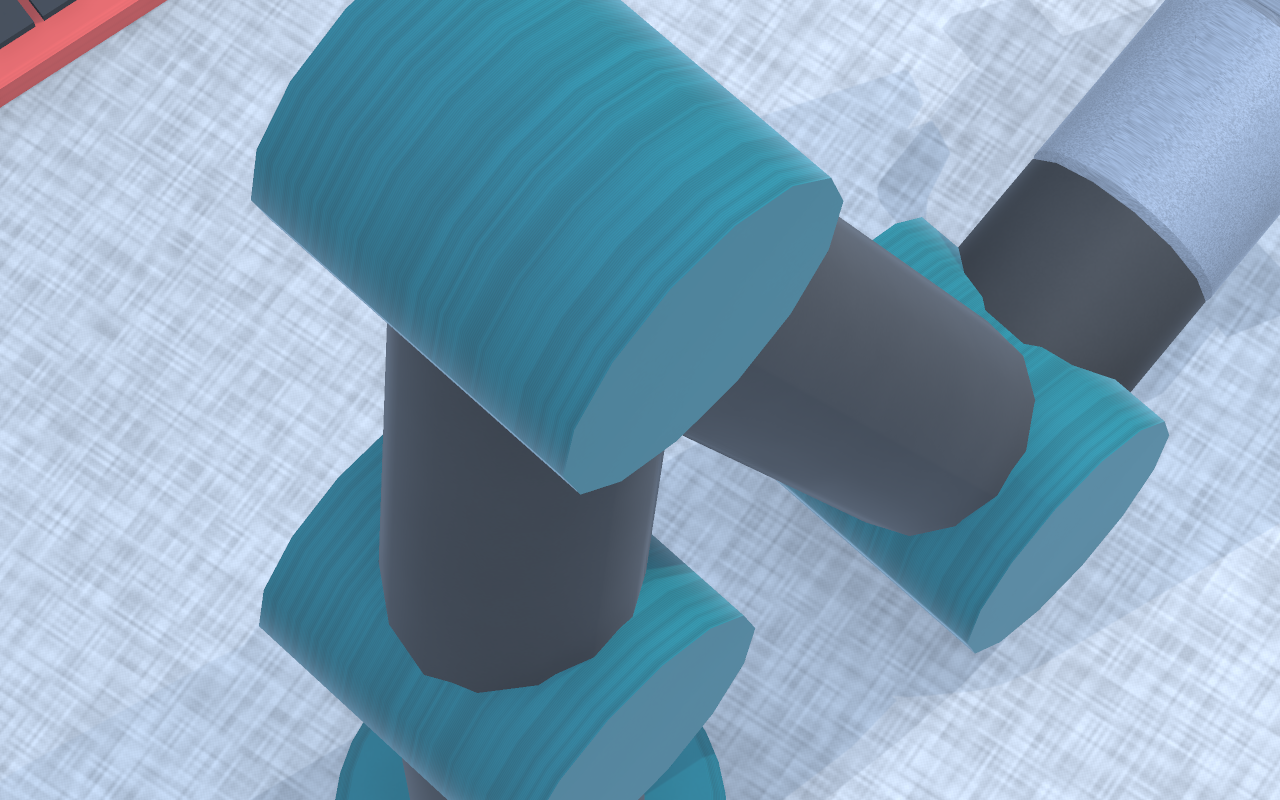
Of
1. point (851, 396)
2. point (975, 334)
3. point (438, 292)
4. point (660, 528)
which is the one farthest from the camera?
point (660, 528)

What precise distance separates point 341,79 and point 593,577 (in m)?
0.163

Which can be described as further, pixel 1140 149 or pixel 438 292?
pixel 1140 149

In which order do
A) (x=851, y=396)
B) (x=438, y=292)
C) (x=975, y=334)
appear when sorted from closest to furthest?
1. (x=438, y=292)
2. (x=851, y=396)
3. (x=975, y=334)

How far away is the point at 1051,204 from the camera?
4.037 ft

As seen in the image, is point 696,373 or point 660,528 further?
point 660,528

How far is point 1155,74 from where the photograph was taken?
4.062ft

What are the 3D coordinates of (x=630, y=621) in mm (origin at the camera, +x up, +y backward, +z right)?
(-50, -1063, -2)

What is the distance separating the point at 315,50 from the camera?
89.9cm

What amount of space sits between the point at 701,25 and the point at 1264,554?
0.223m

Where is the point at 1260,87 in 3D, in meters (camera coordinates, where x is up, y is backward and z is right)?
(0.081, -1.233, 0.161)

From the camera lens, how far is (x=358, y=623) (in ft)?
3.529

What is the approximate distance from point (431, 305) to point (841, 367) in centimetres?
16.2

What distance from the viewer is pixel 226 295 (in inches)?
52.34

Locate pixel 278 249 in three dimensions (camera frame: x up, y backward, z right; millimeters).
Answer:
(42, -1335, -102)

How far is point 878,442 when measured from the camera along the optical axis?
1.093m

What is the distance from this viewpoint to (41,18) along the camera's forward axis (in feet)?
4.421

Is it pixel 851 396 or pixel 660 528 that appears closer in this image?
pixel 851 396

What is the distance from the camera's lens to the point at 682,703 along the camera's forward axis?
1.096 metres

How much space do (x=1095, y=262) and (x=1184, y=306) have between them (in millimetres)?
31

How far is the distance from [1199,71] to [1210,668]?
6.51 inches

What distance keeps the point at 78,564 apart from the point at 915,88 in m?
0.272

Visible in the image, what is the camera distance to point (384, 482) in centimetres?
102.9
